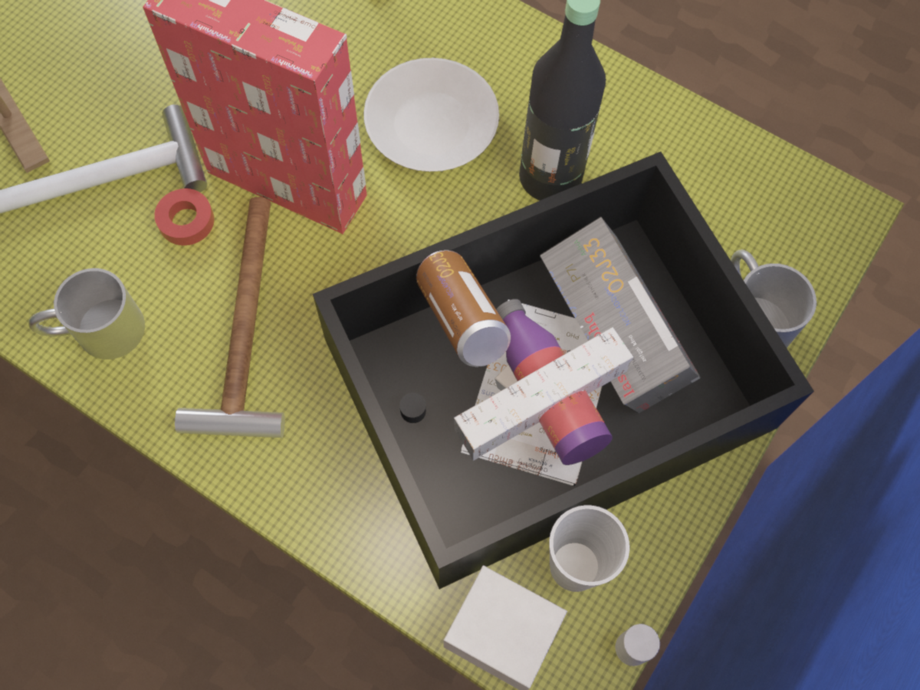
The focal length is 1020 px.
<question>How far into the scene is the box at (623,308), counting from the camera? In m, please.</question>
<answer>1.048 metres</answer>
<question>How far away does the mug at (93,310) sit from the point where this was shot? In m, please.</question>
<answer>1.131 metres</answer>
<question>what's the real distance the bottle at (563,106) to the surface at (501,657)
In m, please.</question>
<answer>0.538 metres</answer>
